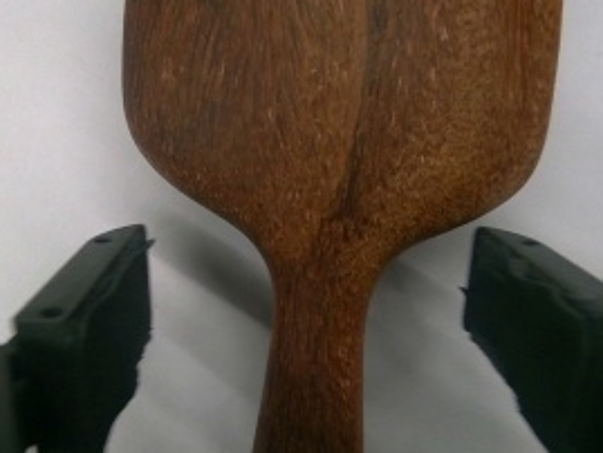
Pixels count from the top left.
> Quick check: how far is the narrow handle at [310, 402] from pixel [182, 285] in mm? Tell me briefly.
Roughly 49 millimetres.
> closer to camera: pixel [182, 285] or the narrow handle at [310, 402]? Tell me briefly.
Looks like the narrow handle at [310, 402].
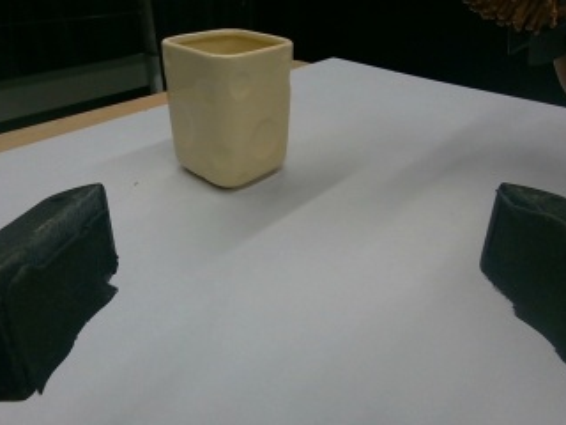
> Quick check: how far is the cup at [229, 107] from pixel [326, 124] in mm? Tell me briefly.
Roughly 201 millimetres.
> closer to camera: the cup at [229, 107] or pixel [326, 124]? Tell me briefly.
Looks like the cup at [229, 107].
